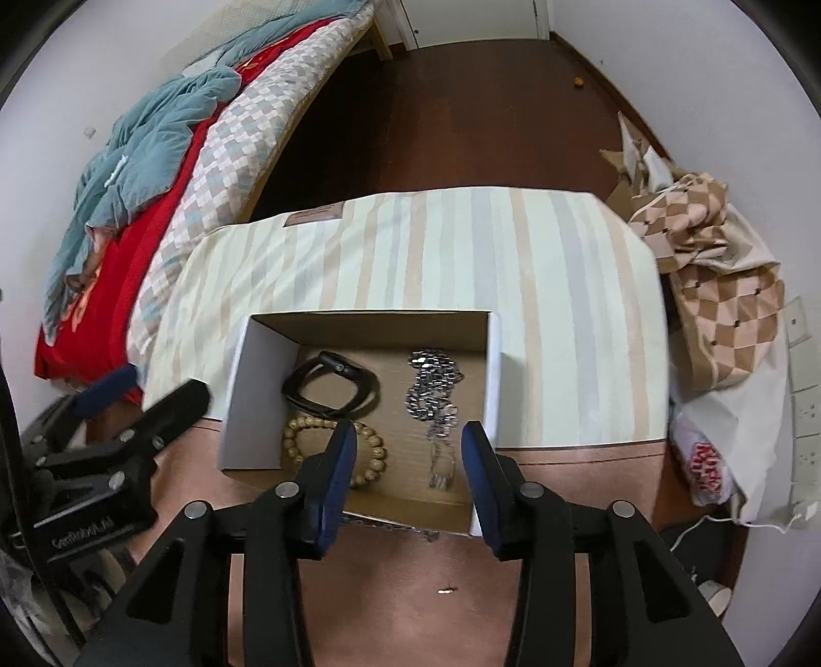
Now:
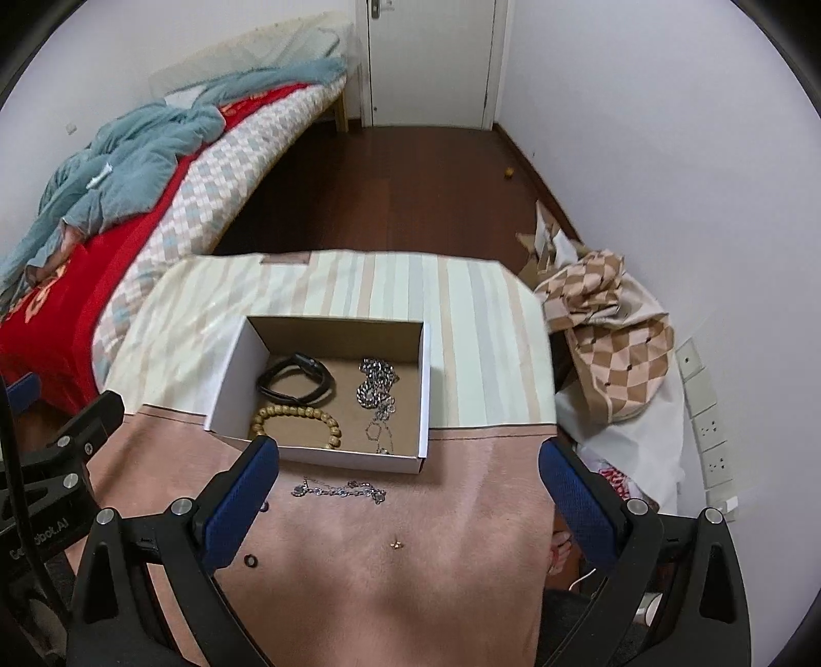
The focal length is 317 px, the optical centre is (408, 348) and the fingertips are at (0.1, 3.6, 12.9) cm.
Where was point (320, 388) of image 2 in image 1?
[358, 395]
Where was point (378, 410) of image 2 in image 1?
[434, 423]
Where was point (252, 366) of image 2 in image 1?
[274, 368]
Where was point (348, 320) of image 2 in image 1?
[390, 312]
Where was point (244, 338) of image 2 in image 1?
[252, 343]
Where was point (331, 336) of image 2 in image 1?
[372, 326]
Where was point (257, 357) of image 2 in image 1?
[280, 356]
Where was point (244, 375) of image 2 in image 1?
[263, 382]
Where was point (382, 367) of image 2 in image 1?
[439, 362]
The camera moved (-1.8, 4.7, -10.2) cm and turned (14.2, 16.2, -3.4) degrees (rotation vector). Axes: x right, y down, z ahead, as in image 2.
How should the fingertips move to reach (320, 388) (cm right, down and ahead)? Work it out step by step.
Same point in image 1: (358, 395)
Lens distortion: small
With the camera's turn undone = (358, 395) rotated by (-14.2, -16.2, 3.4) degrees = (245, 483)
Disparity in y = 483 - 388 = 95 px
Pixels from centre = 483 - 348 = 135 px
Depth = (focal length * move down - pixels from centre * move ahead) / disparity = (317 * 4.7 - 135 * (-10.2)) / 95 = (1489.9 - (-1377)) / 95 = 2866.9 / 95 = 30.2 cm
Right of the camera ≈ -8.7 cm
Down from the camera ≈ 3.9 cm
Offset = (right, down, depth) - fingertips = (-8.7, 3.9, 30.2) - (0.1, 3.6, 12.9) = (-8.8, 0.3, 17.3) cm
Is that point where the fingertips would close? no
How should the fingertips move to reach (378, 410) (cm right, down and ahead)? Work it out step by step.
Same point in image 1: (434, 423)
Lens distortion: small
With the camera's turn undone = (434, 423) rotated by (-14.2, -16.2, 3.4) degrees = (333, 515)
Disparity in y = 515 - 410 = 105 px
Pixels from centre = 515 - 348 = 167 px
Depth = (focal length * move down - pixels from centre * move ahead) / disparity = (317 * 4.7 - 167 * (-10.2)) / 105 = (1489.9 - (-1703.4)) / 105 = 3193.3 / 105 = 30.4 cm
Right of the camera = (x - centre x) * depth / focal length = (378 - 408) * 30.4 / 317 = -2.9 cm
Down from the camera = (y - centre y) * depth / focal length = (410 - 348) * 30.4 / 317 = 5.9 cm
Offset = (right, down, depth) - fingertips = (-2.9, 5.9, 30.4) - (0.1, 3.6, 12.9) = (-3.0, 2.3, 17.5) cm
Is that point where the fingertips would close? no
